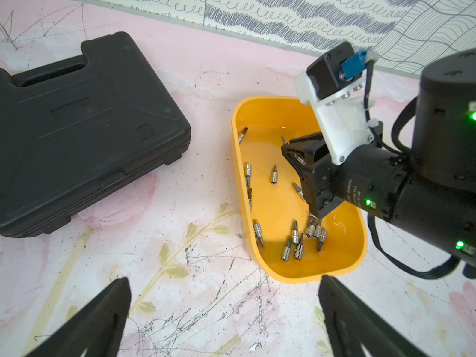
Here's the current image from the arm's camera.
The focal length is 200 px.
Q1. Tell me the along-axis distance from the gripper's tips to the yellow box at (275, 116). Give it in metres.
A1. 0.290 m.

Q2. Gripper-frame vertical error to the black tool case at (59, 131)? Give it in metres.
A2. Up by 0.025 m.

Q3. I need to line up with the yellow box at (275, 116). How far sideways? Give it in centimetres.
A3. Right by 8.7 cm.

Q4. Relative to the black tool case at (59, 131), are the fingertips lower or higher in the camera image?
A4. Lower.

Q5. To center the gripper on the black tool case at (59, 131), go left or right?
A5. Left.

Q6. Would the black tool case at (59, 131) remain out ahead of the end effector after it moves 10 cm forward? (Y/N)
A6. Y.

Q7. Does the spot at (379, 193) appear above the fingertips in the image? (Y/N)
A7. Y.

